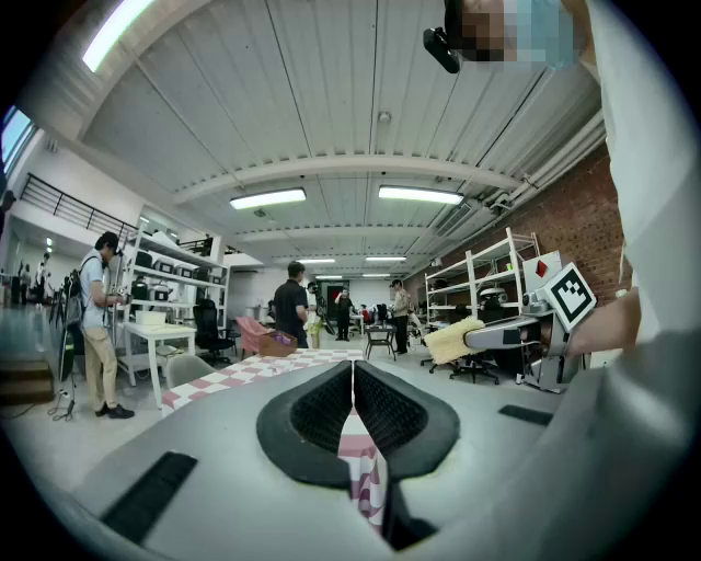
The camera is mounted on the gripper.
The z-distance from the camera to the spot at pixel [220, 210] is 2.76 m.
From where the picture was taken, the spot at pixel [365, 135] is about 1.53 m away.
The spot at pixel [415, 348] has a depth from the camera of 3.80 m.
Along the camera's viewing axis, the spot at pixel [267, 298] is 5.38 m out.
The estimated distance from the spot at pixel [267, 298] to the spot at pixel [346, 192] is 4.51 m.
Along the camera's viewing axis, the spot at pixel [267, 288] is 5.43 m out.
The distance separating the spot at pixel [415, 348] and the spot at pixel [198, 268] is roughly 5.00 m.
The actual distance between the spot at pixel [267, 288] and the spot at pixel [365, 135] is close to 5.35 m.
